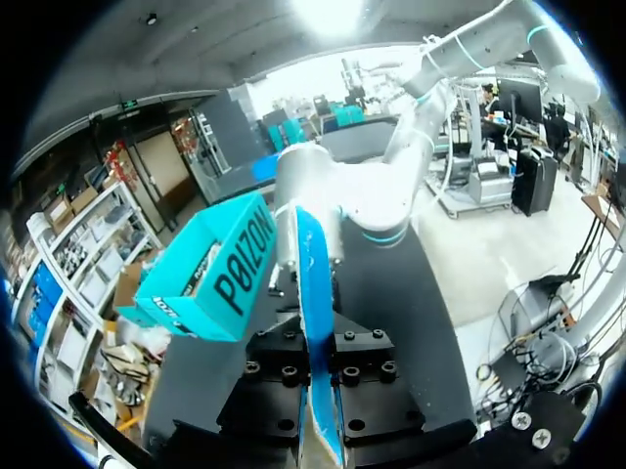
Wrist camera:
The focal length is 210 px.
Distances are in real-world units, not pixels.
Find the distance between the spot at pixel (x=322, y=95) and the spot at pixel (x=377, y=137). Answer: roughly 145.2 inches
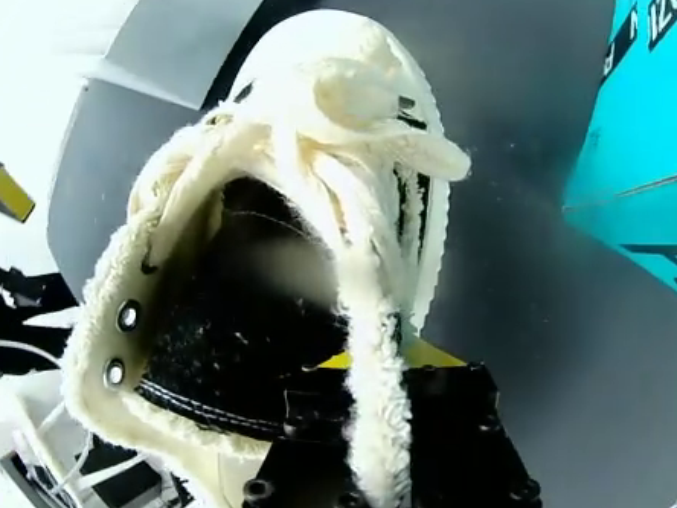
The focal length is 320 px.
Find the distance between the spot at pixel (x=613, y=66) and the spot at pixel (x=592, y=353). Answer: roughly 9.5 inches
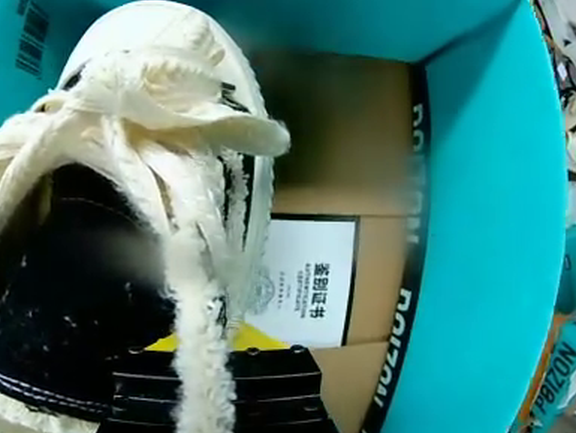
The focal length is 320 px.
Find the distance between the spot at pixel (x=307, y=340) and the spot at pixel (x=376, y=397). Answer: roughly 3.9 inches
